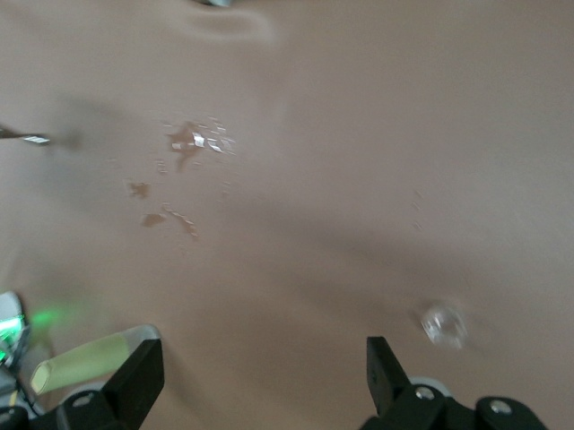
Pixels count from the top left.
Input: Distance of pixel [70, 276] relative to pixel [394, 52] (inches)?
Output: 38.3 inches
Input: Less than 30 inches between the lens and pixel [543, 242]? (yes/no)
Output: yes
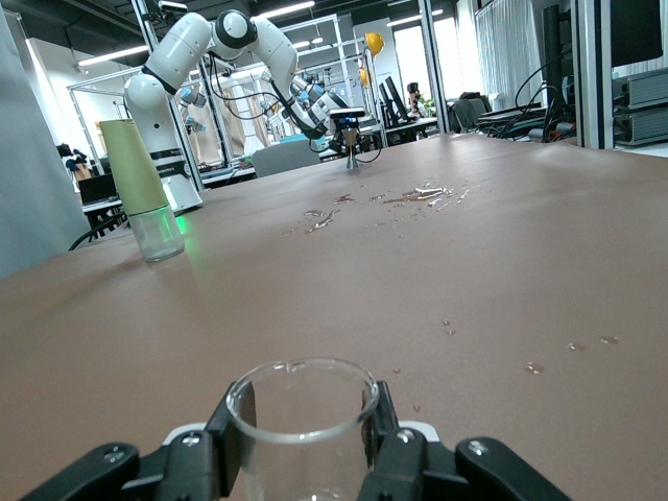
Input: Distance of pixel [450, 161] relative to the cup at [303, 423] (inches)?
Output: 37.1 inches
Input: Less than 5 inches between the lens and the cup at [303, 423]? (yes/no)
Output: no
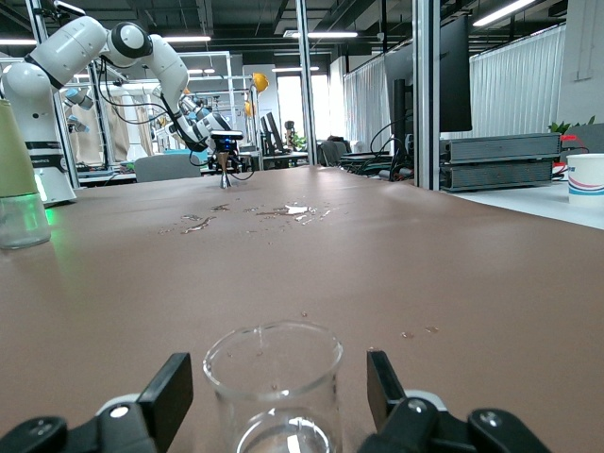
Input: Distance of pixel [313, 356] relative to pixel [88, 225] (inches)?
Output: 27.7 inches
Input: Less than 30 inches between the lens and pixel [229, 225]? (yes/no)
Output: yes
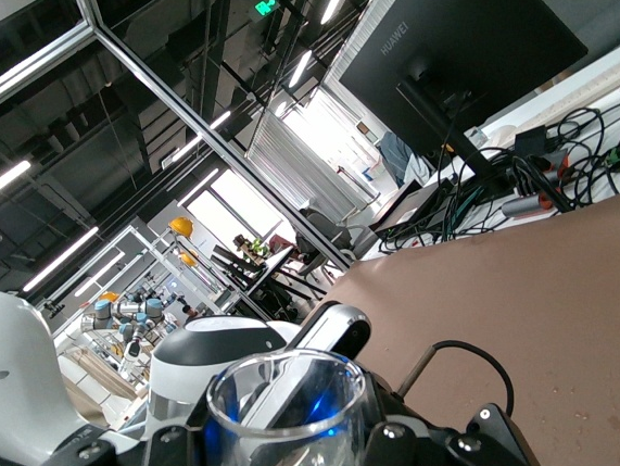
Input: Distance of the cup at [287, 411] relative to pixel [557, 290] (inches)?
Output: 18.5 inches
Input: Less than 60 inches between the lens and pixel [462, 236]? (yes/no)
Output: yes
